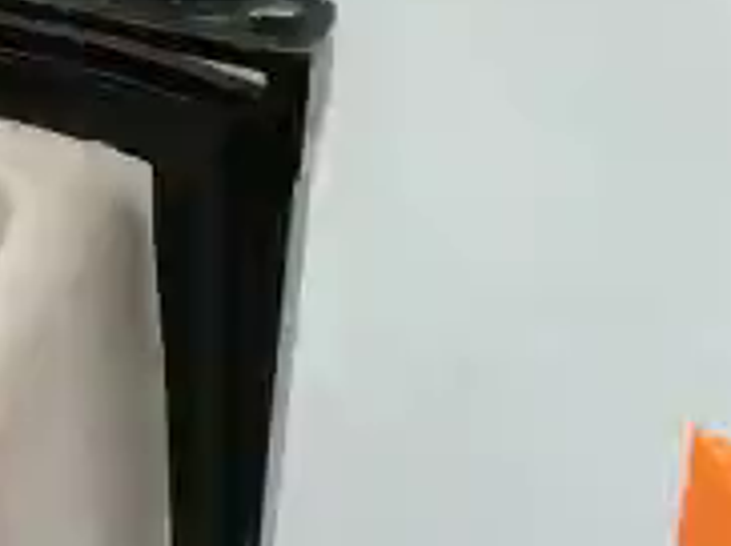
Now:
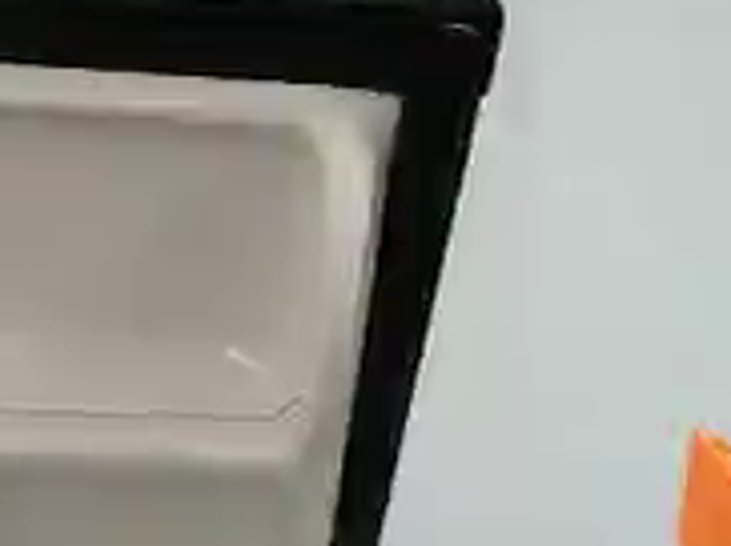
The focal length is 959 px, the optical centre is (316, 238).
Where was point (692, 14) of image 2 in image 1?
out of view
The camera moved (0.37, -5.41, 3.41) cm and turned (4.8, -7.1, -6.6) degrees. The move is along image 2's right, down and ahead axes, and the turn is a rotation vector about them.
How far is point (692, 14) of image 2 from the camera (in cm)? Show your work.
In image 1: out of view, so can't triangulate
Estimated depth ≈ 257.6 cm
